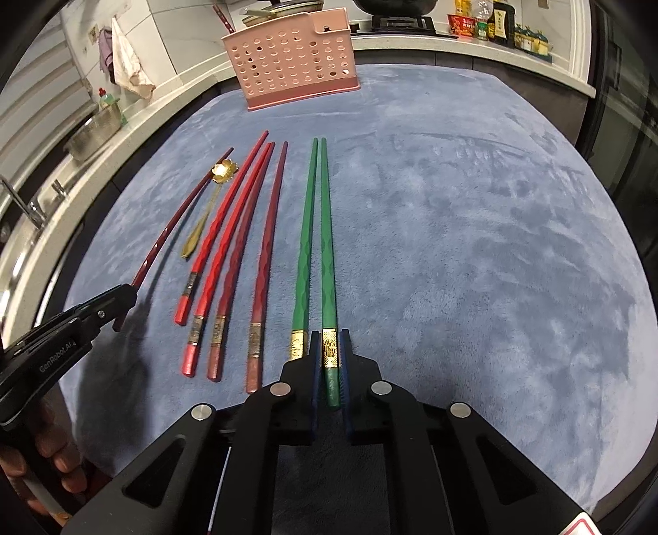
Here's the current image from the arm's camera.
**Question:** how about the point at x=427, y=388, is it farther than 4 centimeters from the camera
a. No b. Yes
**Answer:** b

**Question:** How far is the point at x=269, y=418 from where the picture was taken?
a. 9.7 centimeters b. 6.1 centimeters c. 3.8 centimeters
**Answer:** b

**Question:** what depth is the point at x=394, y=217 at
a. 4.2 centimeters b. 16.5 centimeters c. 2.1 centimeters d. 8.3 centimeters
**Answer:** b

